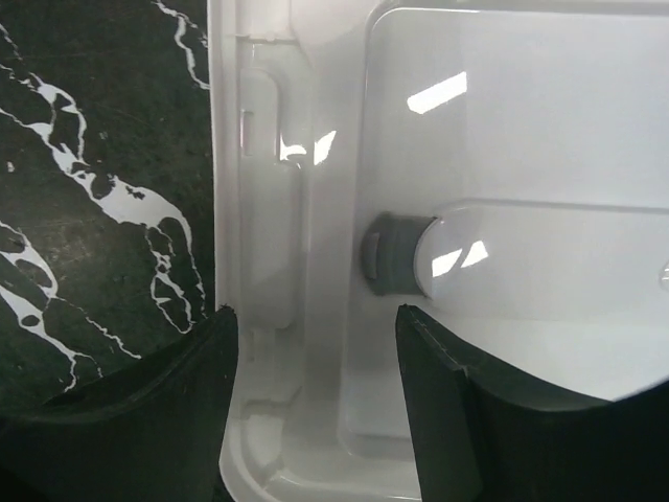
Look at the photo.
the white lid at (559,105) depth value (mm): 134
camera-to-point (221,228) distance (mm): 152
point (429,156) range from camera (mm): 140
point-to-point distance point (354,209)–the white lid at (559,105) (mm): 68
depth reading for point (375,252) (mm): 151
depth of point (273,138) (mm): 143
point (668,243) distance from point (667,313) (mm): 25
measured depth of point (667,313) (mm): 152
